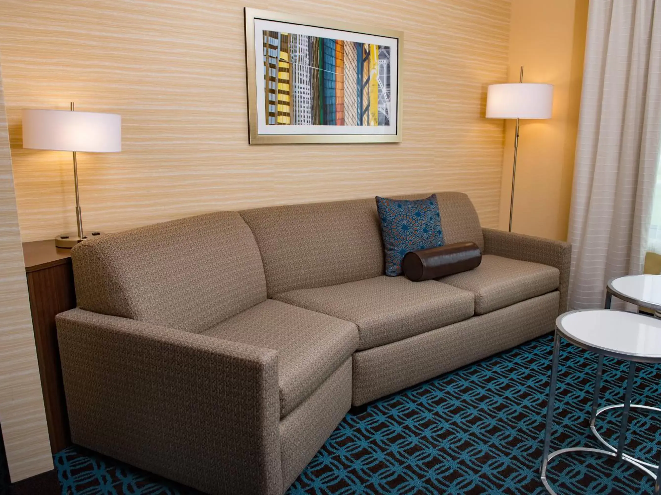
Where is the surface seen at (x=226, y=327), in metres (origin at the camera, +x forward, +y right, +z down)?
(2.28, -0.45, 0.34)

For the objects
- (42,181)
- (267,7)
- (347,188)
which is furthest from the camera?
(347,188)

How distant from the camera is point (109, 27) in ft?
8.13

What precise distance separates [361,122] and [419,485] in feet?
7.39

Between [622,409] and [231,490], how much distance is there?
171 centimetres

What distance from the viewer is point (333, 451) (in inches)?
83.7

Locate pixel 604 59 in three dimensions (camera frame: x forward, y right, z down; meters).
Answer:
(3.47, 1.80, -1.23)

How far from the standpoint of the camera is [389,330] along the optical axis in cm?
244

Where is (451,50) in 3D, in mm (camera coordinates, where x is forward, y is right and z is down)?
(3817, 869, -1418)

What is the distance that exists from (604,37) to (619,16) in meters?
0.15

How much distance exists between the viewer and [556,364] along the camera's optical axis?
189 cm

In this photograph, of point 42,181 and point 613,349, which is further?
point 42,181

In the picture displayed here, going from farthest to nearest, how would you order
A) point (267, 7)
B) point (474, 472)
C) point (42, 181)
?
1. point (267, 7)
2. point (42, 181)
3. point (474, 472)

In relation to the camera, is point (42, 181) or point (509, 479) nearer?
point (509, 479)

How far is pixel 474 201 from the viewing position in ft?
13.8

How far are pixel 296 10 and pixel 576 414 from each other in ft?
8.44

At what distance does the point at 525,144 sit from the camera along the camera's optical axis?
162 inches

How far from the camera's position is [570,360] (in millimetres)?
2992

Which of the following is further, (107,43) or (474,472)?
(107,43)

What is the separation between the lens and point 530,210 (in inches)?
164

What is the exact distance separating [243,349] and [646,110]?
301 cm

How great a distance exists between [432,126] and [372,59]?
706mm

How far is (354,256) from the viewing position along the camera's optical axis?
301cm
